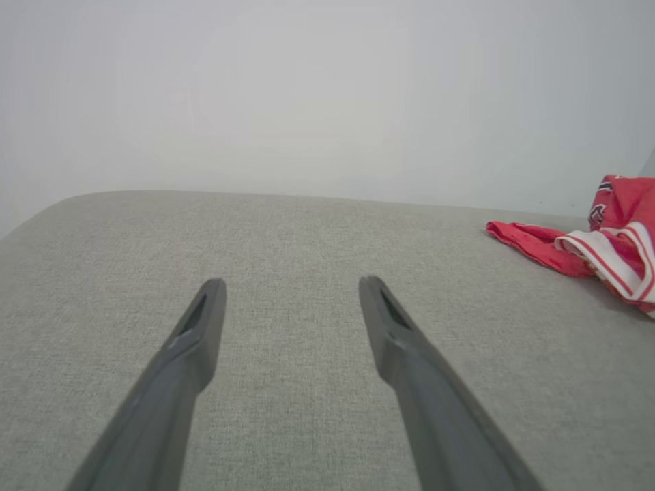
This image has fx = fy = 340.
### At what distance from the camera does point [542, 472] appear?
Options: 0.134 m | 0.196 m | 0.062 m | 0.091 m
0.196 m

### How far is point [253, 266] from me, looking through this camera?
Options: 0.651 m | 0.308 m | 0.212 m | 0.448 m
0.308 m

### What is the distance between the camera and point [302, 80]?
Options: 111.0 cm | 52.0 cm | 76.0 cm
52.0 cm

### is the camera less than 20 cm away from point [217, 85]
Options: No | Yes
No

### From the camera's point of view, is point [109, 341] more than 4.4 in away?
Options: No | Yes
Yes

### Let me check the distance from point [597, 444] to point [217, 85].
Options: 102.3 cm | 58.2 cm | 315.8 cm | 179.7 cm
58.2 cm

